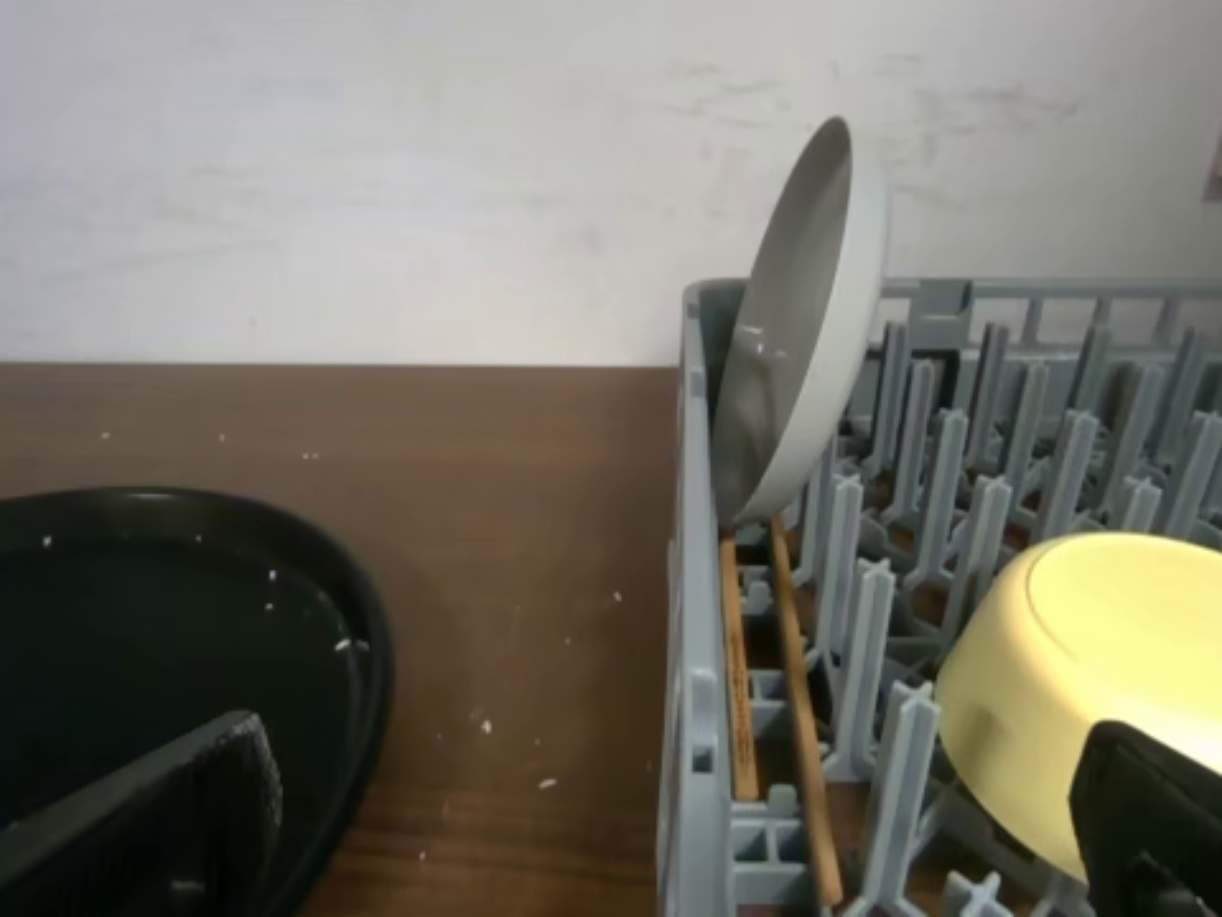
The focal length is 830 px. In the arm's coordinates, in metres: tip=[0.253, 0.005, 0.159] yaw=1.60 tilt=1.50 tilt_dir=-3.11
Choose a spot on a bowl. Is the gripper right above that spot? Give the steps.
Bowl: pixel (1179, 676)
Where the gripper would land: below the picture
Offset right in the picture ≈ 0.128 m
Offset up in the picture ≈ 0.087 m
Picture right, in the arm's axes = (cos(yaw), sin(yaw)) = (cos(1.60), sin(1.60)) = (-0.029, 1.000)
Picture up, in the arm's axes = (-sin(yaw), cos(yaw)) = (-1.000, -0.029)
Move = offset right × picture right + offset up × picture up = 0.128 × (-0.029, 1.000) + 0.087 × (-1.000, -0.029) = (-0.091, 0.125) m
Goal = tip + move = (0.253, 0.005) + (-0.091, 0.125) = (0.162, 0.130) m
Distance to move = √((-0.091)² + 0.125²) = 0.155 m
Lined up (within 0.02 m)? 0.155 ≥ 0.02, so no
